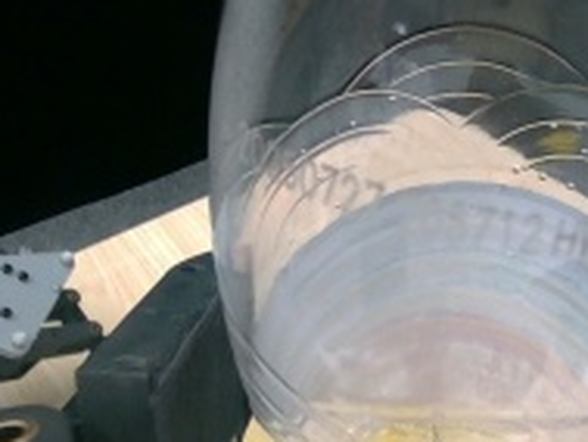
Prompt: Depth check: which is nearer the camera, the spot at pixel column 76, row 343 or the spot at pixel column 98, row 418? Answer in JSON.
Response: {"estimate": "spot at pixel column 98, row 418"}

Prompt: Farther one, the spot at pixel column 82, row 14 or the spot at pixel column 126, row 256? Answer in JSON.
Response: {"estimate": "spot at pixel column 82, row 14"}

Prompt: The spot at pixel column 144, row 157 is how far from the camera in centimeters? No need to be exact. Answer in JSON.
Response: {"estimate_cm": 83}

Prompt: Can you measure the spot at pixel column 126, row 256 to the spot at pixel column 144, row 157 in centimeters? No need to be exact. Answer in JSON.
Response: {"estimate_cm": 36}

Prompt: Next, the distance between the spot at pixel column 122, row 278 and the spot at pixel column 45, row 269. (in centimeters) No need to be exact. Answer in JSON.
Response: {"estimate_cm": 17}

